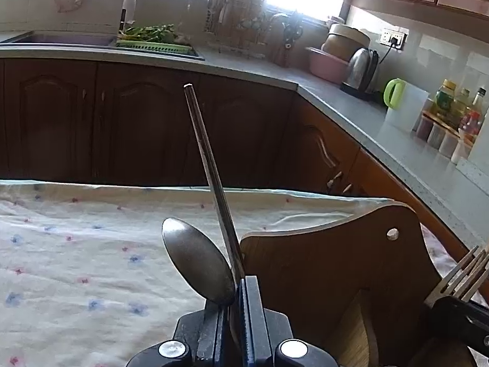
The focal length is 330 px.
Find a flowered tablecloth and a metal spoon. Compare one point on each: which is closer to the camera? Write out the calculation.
Flowered tablecloth: at (6, 280), depth ≈ 25.3 cm
Metal spoon: at (198, 261), depth ≈ 10.3 cm
Compare the depths: 10.3 < 25.3
Answer: metal spoon
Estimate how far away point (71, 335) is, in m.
0.232
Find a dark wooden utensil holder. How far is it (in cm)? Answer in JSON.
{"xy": [330, 280], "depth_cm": 16.7}
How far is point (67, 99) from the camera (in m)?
0.997
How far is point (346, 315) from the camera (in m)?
0.168
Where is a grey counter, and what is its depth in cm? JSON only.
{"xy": [59, 52], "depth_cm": 89.3}
